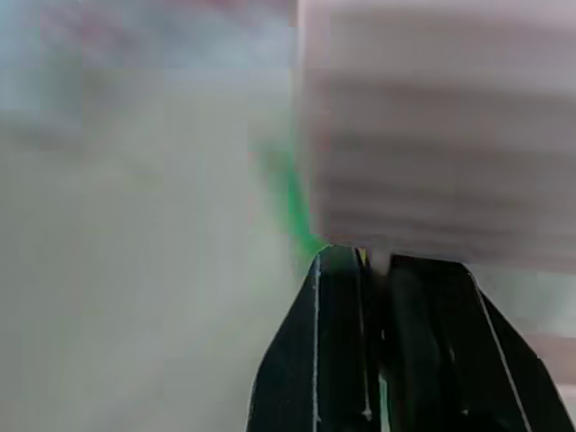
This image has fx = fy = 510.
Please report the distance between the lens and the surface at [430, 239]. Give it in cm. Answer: It's roughly 6.5 centimeters from the lens.
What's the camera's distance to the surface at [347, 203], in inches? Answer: The surface at [347, 203] sits about 2.5 inches away.
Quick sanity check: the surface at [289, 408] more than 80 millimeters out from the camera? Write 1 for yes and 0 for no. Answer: 0
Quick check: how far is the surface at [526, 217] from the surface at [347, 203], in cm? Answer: Best guess: 2.2 centimeters.
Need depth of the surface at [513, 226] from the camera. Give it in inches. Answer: Looks like 2.4 inches.
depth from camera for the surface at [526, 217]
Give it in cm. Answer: Roughly 5.9 centimeters from the viewpoint.
